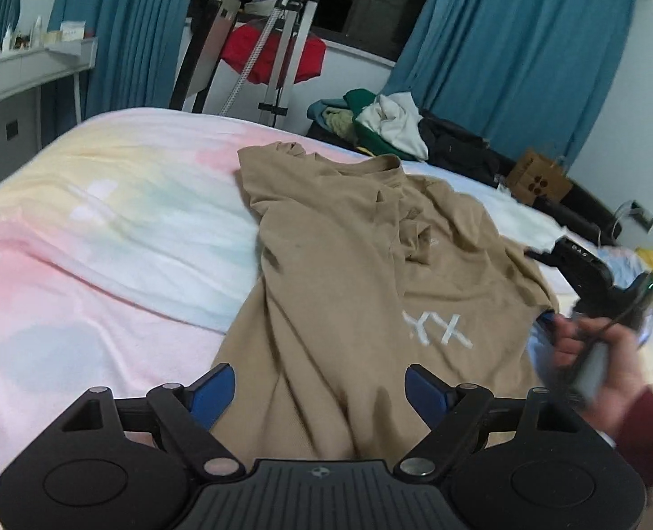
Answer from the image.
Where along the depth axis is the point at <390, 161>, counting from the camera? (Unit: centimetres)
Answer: 50.4 cm.
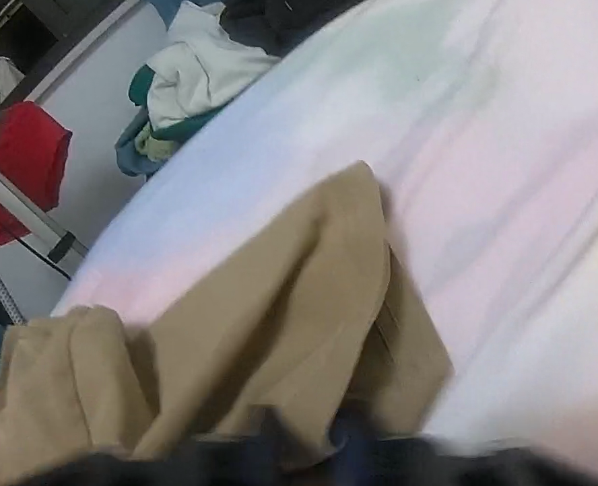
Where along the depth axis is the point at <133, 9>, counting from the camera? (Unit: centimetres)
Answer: 140.0 cm.
